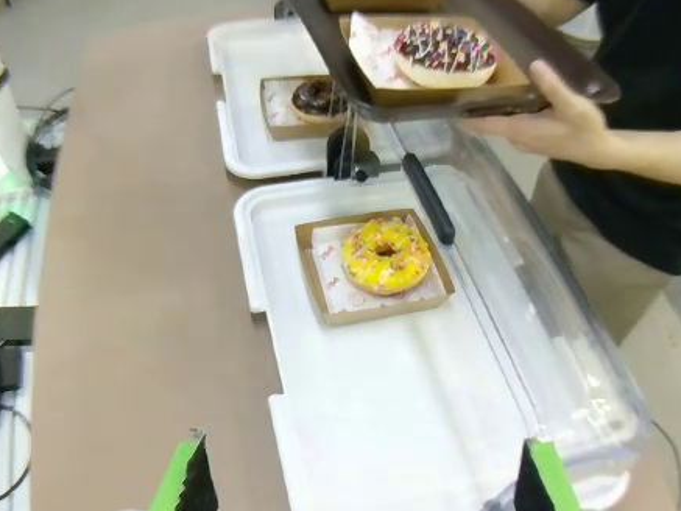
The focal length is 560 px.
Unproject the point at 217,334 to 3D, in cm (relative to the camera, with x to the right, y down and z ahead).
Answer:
(-12.6, 7.9, 56.6)

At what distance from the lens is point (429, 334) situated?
0.567 metres

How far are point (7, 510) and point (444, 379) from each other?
53.4cm

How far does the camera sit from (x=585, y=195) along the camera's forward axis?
2.359 ft

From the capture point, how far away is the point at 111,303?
58.7cm

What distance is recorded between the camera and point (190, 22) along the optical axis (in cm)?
104.7

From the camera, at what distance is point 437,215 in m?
0.407

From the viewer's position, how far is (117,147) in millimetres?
772

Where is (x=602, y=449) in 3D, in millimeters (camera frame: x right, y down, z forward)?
(174, 126, 333)

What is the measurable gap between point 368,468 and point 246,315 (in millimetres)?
207

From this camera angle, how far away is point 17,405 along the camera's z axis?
644 mm

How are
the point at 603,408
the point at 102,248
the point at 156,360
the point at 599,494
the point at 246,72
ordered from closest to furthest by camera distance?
the point at 603,408 < the point at 599,494 < the point at 156,360 < the point at 102,248 < the point at 246,72

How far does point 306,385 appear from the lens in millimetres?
522

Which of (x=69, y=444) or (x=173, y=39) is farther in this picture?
(x=173, y=39)

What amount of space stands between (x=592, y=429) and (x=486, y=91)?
0.966ft

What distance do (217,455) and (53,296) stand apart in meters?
0.278

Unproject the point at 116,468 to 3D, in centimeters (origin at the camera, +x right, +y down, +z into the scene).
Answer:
(-20.5, 19.1, 46.4)

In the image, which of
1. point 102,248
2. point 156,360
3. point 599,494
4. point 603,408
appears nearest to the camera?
point 603,408

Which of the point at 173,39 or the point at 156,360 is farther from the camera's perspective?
the point at 173,39

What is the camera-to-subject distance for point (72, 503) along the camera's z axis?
43.7cm

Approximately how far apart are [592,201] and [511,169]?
4.988ft

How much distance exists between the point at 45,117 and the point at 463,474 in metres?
1.064

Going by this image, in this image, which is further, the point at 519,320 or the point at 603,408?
the point at 519,320
